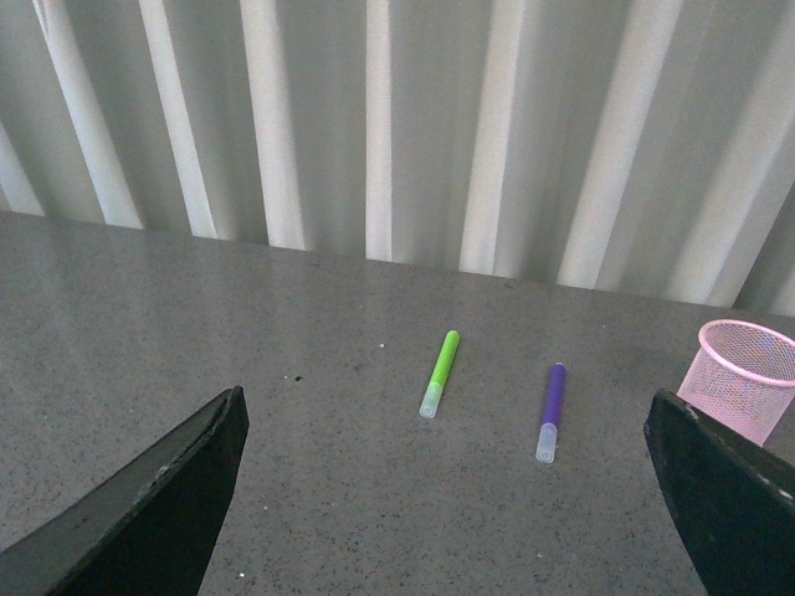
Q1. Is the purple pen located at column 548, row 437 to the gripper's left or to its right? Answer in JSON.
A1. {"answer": "right"}

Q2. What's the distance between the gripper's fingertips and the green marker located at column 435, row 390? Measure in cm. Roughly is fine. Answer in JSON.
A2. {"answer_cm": 40}

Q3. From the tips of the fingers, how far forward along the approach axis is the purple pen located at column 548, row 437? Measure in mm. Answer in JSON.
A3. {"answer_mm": 251}

